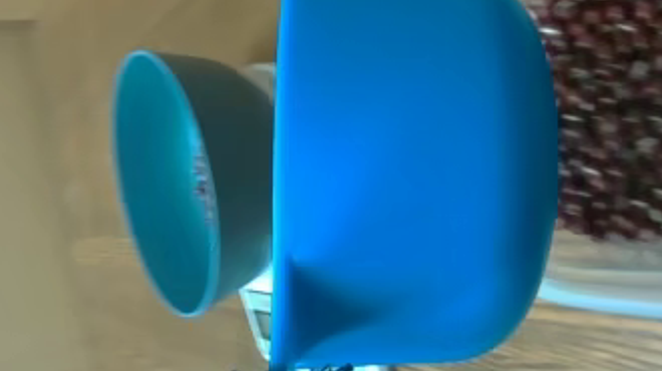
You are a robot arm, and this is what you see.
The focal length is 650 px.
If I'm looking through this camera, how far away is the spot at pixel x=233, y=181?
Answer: The depth is 34.1 cm.
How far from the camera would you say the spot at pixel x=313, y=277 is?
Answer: Around 8.9 cm.
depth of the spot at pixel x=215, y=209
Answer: The camera is 33.4 cm from the spot at pixel x=215, y=209.
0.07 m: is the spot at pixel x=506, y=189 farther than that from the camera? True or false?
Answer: true
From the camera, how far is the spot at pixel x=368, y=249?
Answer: 9.1 cm from the camera.
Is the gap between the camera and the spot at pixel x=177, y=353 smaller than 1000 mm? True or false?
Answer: true
